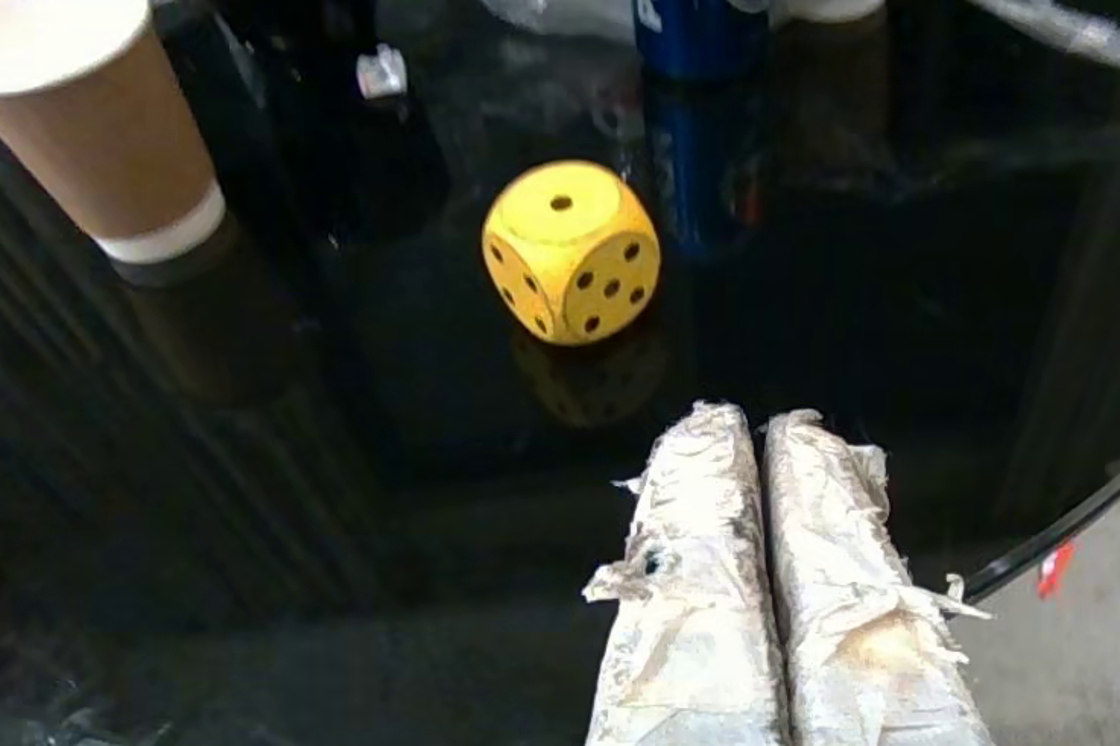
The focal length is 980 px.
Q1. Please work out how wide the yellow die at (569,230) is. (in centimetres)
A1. Approximately 6.2 centimetres.

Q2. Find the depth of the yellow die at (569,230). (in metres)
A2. Approximately 0.342 metres.

